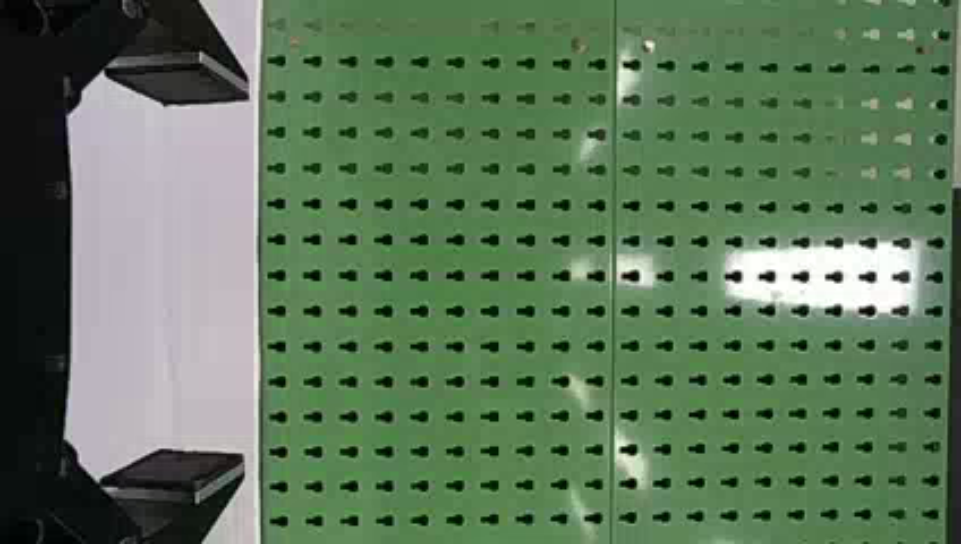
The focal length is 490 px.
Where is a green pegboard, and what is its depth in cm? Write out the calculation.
Pixel: (606, 198)
Endpoints: (261, 272), (948, 272)
Apparent size = 948 - 261 = 687 px
Physical size: about 90.5 cm
Depth = focal length * physical size / apparent size = 490 * 90.5 / 687 = 64.5 cm
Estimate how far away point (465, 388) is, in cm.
63.3
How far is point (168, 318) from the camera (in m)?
0.61
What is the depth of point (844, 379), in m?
0.64
